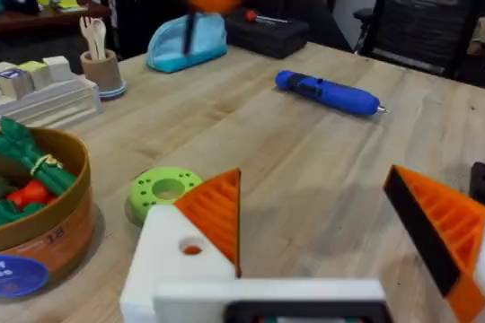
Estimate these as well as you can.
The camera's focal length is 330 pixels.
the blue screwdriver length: 0.220 m
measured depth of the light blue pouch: 0.745 m
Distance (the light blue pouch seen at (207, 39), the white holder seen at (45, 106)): 0.396 m
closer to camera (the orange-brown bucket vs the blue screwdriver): The orange-brown bucket
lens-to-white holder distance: 0.480 m
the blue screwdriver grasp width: 0.046 m
